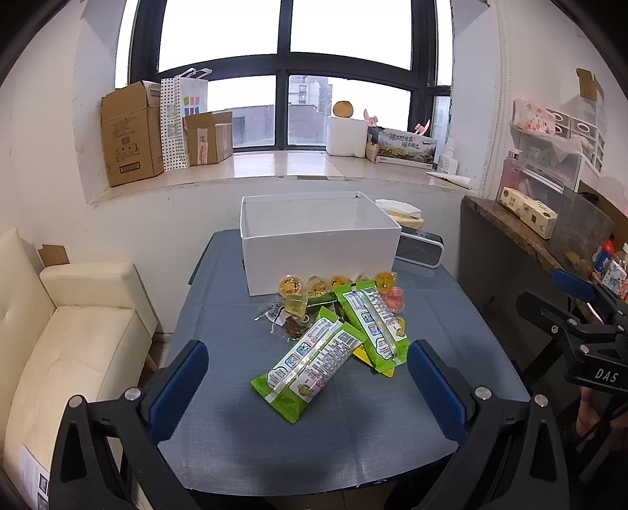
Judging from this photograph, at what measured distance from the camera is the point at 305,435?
0.239 metres

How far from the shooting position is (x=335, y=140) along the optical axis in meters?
0.936

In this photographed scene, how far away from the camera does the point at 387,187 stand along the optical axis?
2.294 ft

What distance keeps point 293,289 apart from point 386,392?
224 mm

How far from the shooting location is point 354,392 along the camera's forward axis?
0.288 metres

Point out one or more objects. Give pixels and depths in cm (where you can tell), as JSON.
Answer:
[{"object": "blue-grey table", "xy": [353, 439], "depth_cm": 23.4}, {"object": "red cup", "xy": [395, 298], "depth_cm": 41.6}, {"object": "cream sofa", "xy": [67, 341]}, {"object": "open white box", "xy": [318, 251], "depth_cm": 41.0}]

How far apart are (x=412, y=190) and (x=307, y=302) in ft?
1.897

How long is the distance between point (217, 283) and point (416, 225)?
0.494 metres

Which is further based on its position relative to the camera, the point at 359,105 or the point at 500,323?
the point at 500,323

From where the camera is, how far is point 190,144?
0.769 meters

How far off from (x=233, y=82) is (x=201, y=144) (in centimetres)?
44.1

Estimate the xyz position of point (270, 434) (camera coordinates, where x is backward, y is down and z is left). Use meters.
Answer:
(-0.238, 0.193, 0.046)

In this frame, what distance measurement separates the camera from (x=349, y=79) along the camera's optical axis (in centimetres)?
91.2

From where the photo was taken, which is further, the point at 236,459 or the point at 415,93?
the point at 415,93

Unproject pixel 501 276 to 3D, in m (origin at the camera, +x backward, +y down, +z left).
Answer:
(-1.019, 0.028, -1.052)

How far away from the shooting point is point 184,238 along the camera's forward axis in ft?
2.337

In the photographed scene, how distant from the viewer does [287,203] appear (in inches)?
21.88

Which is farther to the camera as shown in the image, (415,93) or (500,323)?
(500,323)
